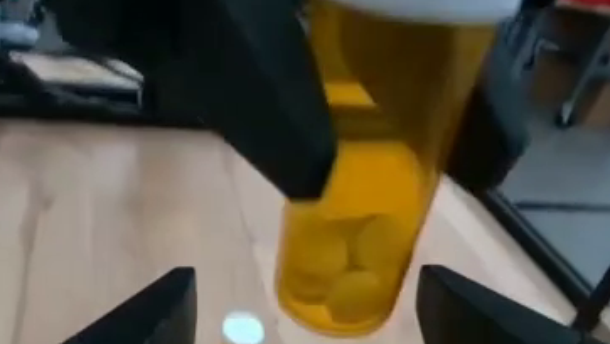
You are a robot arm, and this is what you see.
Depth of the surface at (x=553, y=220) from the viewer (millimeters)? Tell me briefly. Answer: Its depth is about 2474 mm.
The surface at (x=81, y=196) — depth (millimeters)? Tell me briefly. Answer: 496 mm from the camera.
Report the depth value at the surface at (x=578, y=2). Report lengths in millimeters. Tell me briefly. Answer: It's roughly 2799 mm from the lens.
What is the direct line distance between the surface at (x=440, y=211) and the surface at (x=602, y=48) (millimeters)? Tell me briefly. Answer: Around 3152 mm, point to point.
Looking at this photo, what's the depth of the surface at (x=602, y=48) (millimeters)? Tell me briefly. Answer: The surface at (x=602, y=48) sits about 3286 mm away.
